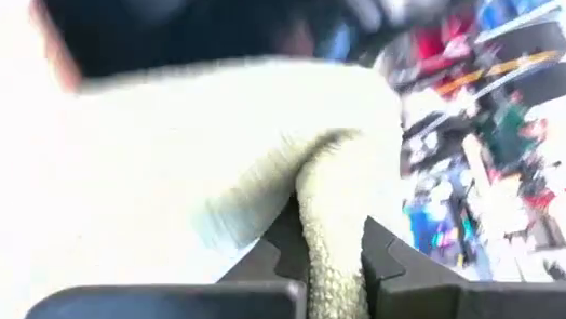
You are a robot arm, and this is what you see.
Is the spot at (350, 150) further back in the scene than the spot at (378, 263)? Yes.
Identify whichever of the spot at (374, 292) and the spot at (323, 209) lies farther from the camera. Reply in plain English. Of the spot at (374, 292) and the spot at (323, 209), the one farther from the camera is the spot at (323, 209).
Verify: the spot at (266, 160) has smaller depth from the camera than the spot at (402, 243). No.
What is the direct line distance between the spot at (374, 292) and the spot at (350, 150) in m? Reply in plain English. A string stretched from the spot at (374, 292) to the spot at (350, 150) would measure 0.040 m.
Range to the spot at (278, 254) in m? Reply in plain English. Relative to the camera, the spot at (278, 254) sits at a depth of 0.065 m.
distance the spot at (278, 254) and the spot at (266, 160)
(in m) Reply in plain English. The spot at (278, 254) and the spot at (266, 160) are 0.037 m apart.
